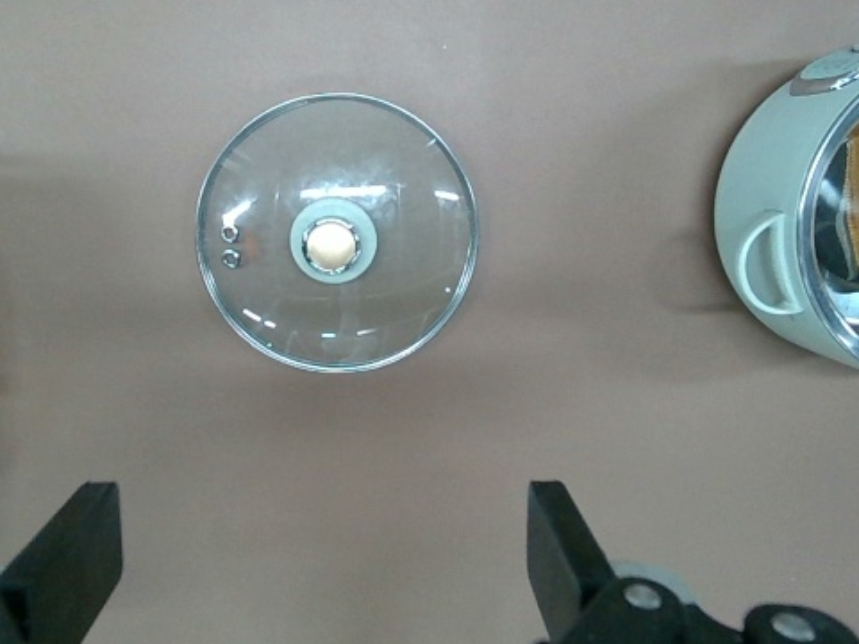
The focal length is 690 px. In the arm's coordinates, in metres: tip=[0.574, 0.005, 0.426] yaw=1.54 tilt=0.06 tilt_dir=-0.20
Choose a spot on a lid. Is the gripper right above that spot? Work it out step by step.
Lid: pixel (334, 236)
Spot straight below the gripper: (362, 241)
Error right in the picture ≈ -0.020 m
Error up in the picture ≈ 0.007 m
Picture right, in the arm's axes = (cos(yaw), sin(yaw)) = (cos(1.54), sin(1.54)) = (0.031, 1.000)
Picture up, in the arm's axes = (-sin(yaw), cos(yaw)) = (-1.000, 0.031)
Move = error right × picture right + error up × picture up = -0.020 × (0.031, 1.000) + 0.007 × (-1.000, 0.031) = (-0.008, -0.020) m
Goal = tip + move = (0.574, 0.005) + (-0.008, -0.020) = (0.566, -0.015) m
Length of the move = √((-0.008)² + (-0.020)²) = 0.022 m
Lined up (within 0.02 m)? 0.022 ≥ 0.02, so no
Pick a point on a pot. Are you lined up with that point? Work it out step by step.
Pot: pixel (765, 209)
Spot straight below the gripper: (362, 241)
Error right in the picture ≈ 0.290 m
Error up in the picture ≈ 0.027 m
Picture right, in the arm's axes = (cos(yaw), sin(yaw)) = (cos(1.54), sin(1.54)) = (0.031, 1.000)
Picture up, in the arm's axes = (-sin(yaw), cos(yaw)) = (-1.000, 0.031)
Move = error right × picture right + error up × picture up = 0.290 × (0.031, 1.000) + 0.027 × (-1.000, 0.031) = (-0.018, 0.291) m
Goal = tip + move = (0.574, 0.005) + (-0.018, 0.291) = (0.556, 0.296) m
Length of the move = √((-0.018)² + 0.291²) = 0.292 m
Lined up (within 0.02 m)? 0.292 ≥ 0.02, so no
